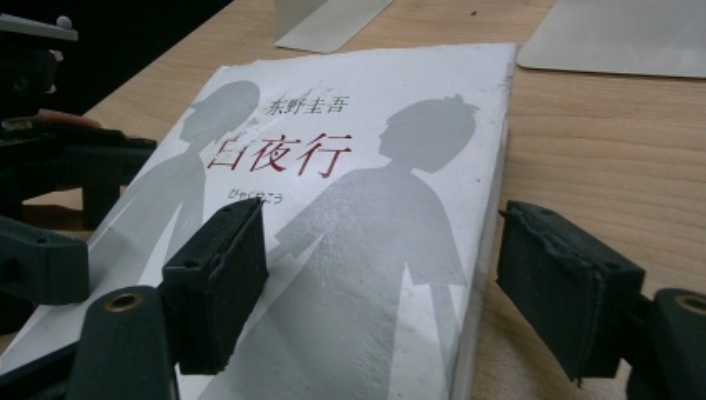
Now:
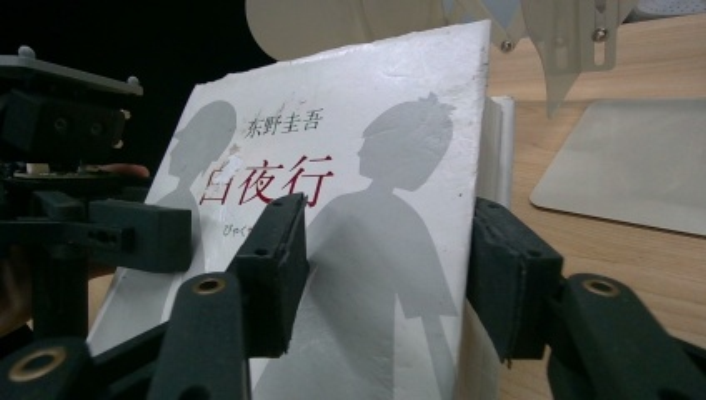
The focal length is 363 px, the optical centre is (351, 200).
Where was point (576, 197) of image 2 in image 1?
[570, 53]
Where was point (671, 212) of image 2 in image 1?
[679, 57]
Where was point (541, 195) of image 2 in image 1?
[529, 56]
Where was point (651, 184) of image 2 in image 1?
[660, 29]
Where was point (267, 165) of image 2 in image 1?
moved
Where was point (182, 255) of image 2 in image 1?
moved
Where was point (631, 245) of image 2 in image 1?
[628, 99]
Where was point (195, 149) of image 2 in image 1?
moved
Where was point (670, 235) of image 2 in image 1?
[673, 83]
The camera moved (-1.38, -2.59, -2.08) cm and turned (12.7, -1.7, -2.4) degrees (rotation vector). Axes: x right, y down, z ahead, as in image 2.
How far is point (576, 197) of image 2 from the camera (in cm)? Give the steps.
Same point in image 1: (570, 53)
Lens distortion: small
Corrected for the turn = (570, 53) rotated by (-12.7, 1.7, 2.4) degrees = (576, 147)
Disparity in y = 147 - 197 = -50 px
Pixels from centre = 147 - 200 = -53 px
Depth = (focal length * move down - pixels from centre * move ahead) / disparity = (363 * (-2.59) - (-53) * (-2.08)) / (-50) = (-940.17 - 110.24) / (-50) = -1050.41 / (-50) = 21.0 cm
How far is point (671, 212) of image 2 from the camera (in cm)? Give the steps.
Same point in image 1: (679, 57)
Lens distortion: small
Corrected for the turn = (679, 57) rotated by (-12.7, 1.7, 2.4) degrees = (684, 155)
Disparity in y = 155 - 212 = -57 px
Pixels from centre = 155 - 200 = -45 px
Depth = (focal length * move down - pixels from centre * move ahead) / disparity = (363 * (-2.59) - (-45) * (-2.08)) / (-57) = (-940.17 - 93.6) / (-57) = -1033.77 / (-57) = 18.1 cm
